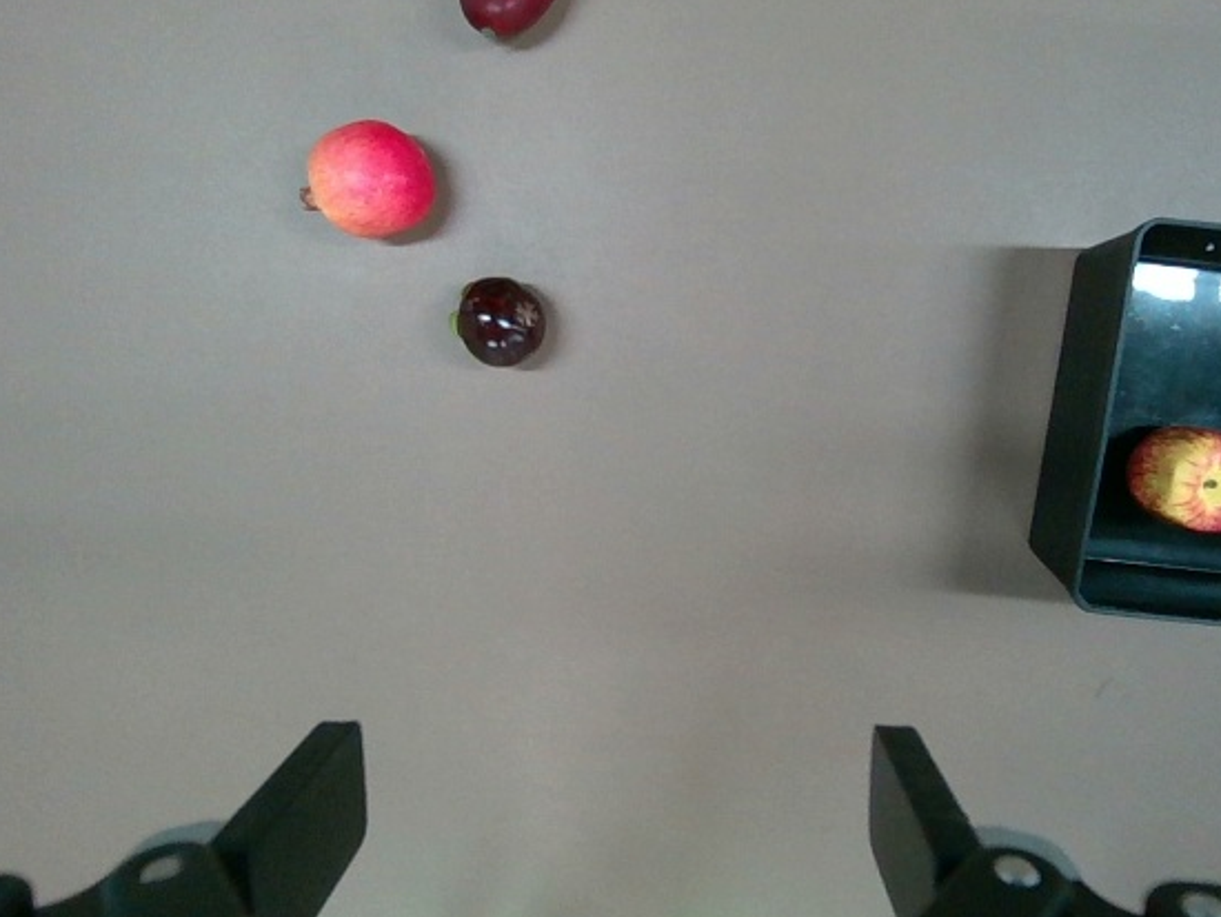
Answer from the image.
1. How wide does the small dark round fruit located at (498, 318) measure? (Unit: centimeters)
Probably around 6.1 centimeters.
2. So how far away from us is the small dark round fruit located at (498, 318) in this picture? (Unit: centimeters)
57.3 centimeters or so.
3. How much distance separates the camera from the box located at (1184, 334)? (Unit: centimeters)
Approximately 60.4 centimeters.
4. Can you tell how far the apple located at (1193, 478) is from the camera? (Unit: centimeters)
Looks like 55.4 centimeters.
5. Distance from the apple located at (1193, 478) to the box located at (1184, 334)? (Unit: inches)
Approximately 4.5 inches.
